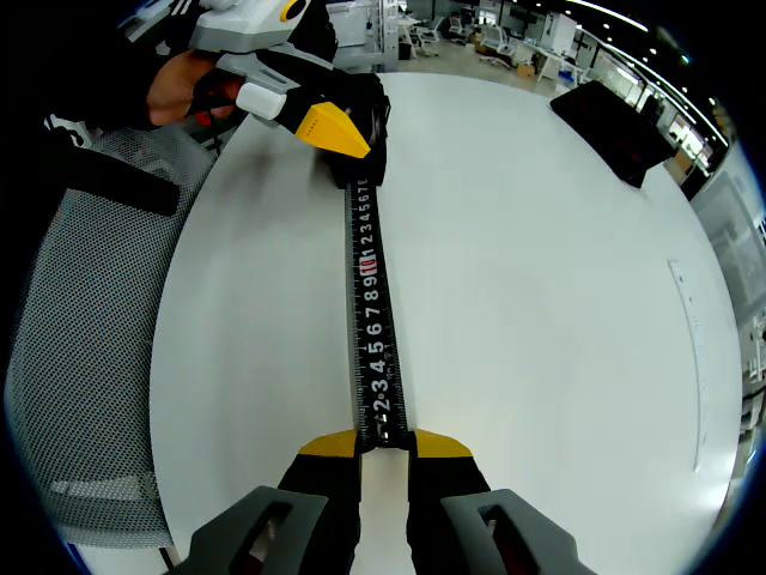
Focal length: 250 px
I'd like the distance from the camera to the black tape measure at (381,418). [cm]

Close to 11.1 centimeters.

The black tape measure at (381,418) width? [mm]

It's about 23 millimeters across.

